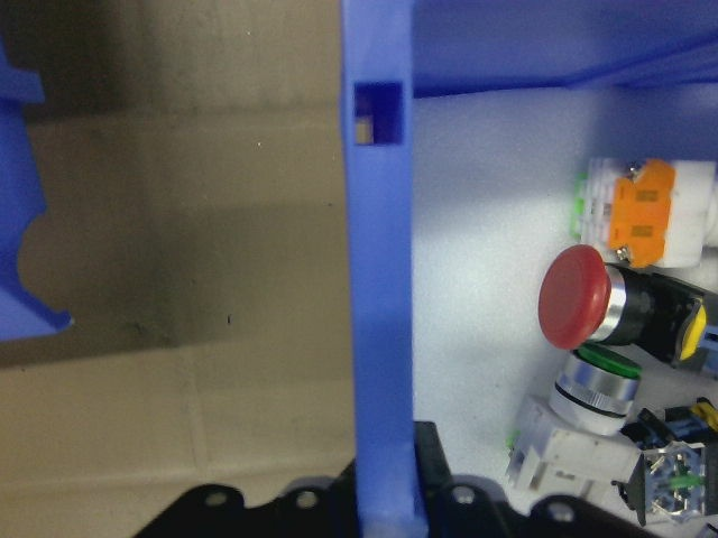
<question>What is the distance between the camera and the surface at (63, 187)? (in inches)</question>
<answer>12.7 in.</answer>
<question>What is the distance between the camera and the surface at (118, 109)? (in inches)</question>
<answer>12.3 in.</answer>
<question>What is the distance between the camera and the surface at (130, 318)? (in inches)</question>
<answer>13.5 in.</answer>
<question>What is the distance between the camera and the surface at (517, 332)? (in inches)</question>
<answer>8.2 in.</answer>
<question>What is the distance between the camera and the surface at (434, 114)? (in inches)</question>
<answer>7.4 in.</answer>
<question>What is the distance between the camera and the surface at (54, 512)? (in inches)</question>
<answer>14.6 in.</answer>
